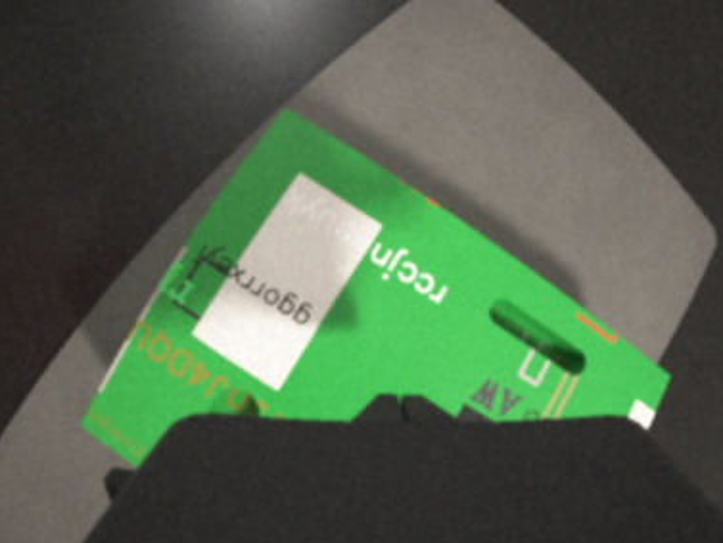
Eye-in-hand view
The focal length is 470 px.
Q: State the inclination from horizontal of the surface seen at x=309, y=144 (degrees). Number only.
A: 0
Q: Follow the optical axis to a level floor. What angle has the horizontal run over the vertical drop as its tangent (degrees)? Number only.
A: 10
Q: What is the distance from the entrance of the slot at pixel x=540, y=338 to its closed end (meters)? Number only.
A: 0.012
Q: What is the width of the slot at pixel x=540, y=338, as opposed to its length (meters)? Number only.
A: 0.010
